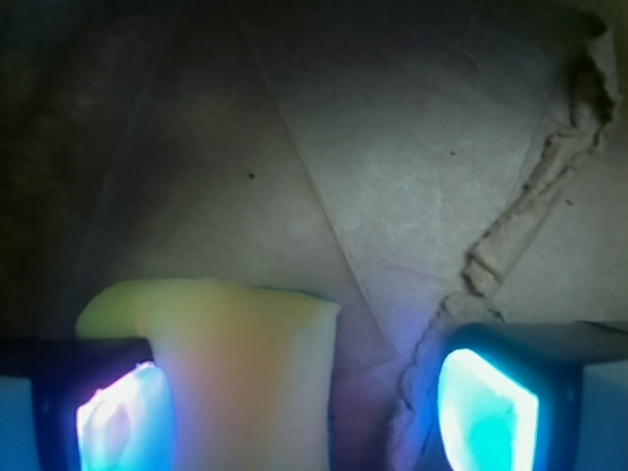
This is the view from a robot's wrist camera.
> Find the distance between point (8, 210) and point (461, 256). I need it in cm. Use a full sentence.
The segment joining point (8, 210) and point (461, 256) has a length of 9.9 cm.
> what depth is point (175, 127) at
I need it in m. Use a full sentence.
The distance between the lens and point (175, 127) is 0.071 m.
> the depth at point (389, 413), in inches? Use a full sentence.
From where the picture was taken, point (389, 413) is about 2.7 in away.
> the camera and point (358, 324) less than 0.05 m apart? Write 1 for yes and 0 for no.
0
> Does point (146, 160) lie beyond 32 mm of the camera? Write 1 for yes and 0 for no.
1
